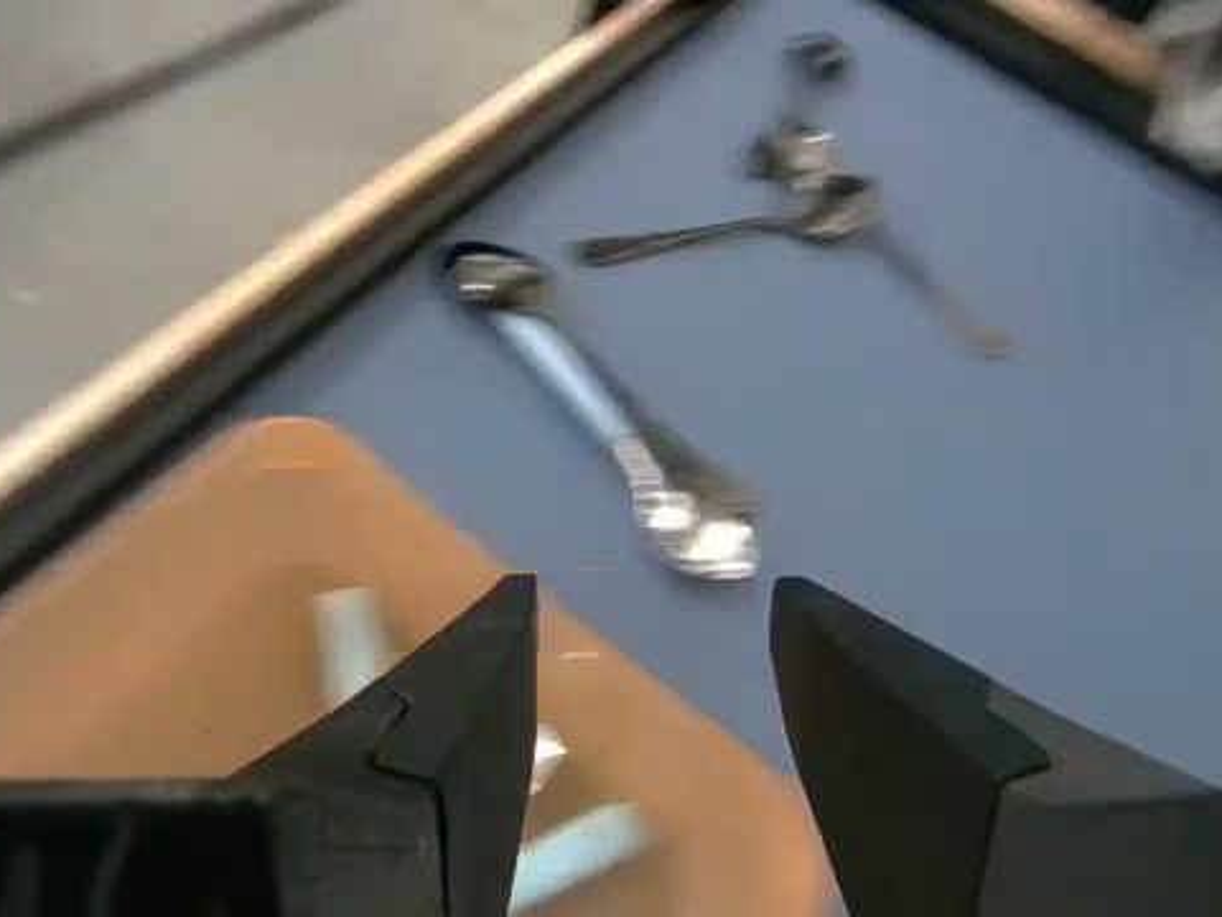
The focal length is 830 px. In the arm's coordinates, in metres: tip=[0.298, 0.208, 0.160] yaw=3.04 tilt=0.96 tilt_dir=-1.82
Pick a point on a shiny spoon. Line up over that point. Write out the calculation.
Shiny spoon: pixel (665, 505)
Going straight down, the gripper lands at: (505, 842)
Offset right in the image ≈ 0.053 m
Offset up in the image ≈ 0.118 m
Image right, in the arm's axes = (cos(yaw), sin(yaw)) = (cos(3.04), sin(3.04)) = (-0.995, 0.101)
Image up, in the arm's axes = (-sin(yaw), cos(yaw)) = (-0.101, -0.995)
Move = offset right · image right + offset up · image up = 0.053 · (-0.995, 0.101) + 0.118 · (-0.101, -0.995) = (-0.065, -0.112) m
Goal = tip + move = (0.298, 0.208) + (-0.065, -0.112) = (0.233, 0.096) m
Distance to move = √((-0.065)² + (-0.112)²) = 0.129 m
Lined up before moving (within 0.02 m)? 0.129 ≥ 0.02, so no
